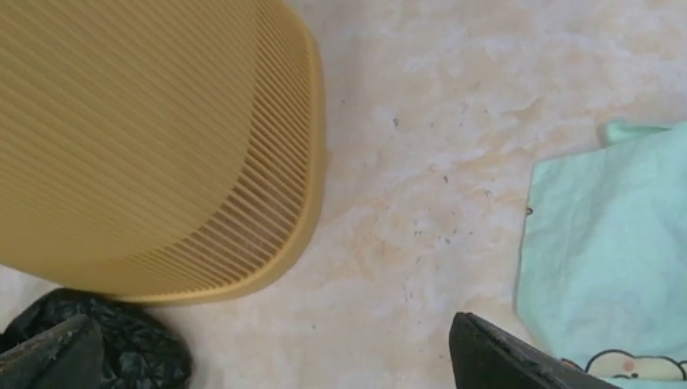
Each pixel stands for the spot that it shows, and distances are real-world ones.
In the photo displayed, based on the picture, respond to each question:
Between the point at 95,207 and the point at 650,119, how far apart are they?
327 millimetres

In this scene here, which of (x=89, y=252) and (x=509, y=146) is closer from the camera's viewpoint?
(x=89, y=252)

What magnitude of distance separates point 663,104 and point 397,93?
0.542ft

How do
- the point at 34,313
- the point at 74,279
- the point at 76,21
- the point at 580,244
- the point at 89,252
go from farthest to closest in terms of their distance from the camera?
the point at 34,313
the point at 74,279
the point at 580,244
the point at 89,252
the point at 76,21

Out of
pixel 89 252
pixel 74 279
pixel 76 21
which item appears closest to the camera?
pixel 76 21

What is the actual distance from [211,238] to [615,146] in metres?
0.24

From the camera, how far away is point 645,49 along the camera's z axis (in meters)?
0.39

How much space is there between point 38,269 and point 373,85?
26.2 cm

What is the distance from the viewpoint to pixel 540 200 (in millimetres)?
375

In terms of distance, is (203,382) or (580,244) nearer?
(580,244)

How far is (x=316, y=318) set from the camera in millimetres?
395

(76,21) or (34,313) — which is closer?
(76,21)

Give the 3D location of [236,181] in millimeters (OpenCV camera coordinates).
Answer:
(-60, -7, 324)

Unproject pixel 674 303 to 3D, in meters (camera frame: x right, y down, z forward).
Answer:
(0.173, 0.058, 0.320)

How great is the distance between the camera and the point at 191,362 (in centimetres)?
40.0

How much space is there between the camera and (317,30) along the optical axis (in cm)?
46.9

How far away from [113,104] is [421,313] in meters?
0.23

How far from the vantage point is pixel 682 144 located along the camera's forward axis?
33.3cm

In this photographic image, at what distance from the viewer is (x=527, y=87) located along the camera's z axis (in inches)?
16.04

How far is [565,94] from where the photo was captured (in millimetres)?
399

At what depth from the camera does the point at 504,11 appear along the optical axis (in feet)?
1.41

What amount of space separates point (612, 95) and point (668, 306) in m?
0.14

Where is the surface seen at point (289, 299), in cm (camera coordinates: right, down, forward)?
(-3.9, 7.4, 40.5)
